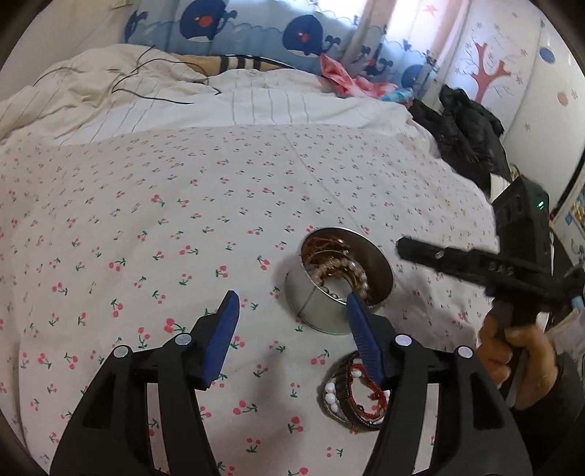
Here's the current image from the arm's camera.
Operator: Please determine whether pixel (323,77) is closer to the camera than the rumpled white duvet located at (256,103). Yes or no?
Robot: no
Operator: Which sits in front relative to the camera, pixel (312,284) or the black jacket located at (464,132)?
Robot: pixel (312,284)
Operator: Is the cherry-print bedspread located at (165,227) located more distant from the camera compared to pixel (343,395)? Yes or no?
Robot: yes
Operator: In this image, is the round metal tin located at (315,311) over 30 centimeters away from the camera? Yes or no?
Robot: no
